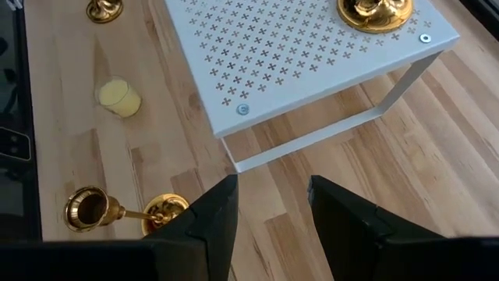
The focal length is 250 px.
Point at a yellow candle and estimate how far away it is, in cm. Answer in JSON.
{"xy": [120, 100], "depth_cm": 35.3}
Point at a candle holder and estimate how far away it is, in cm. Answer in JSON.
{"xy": [94, 209], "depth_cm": 19.2}
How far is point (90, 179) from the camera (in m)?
0.36
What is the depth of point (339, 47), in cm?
22.3
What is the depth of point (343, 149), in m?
0.35
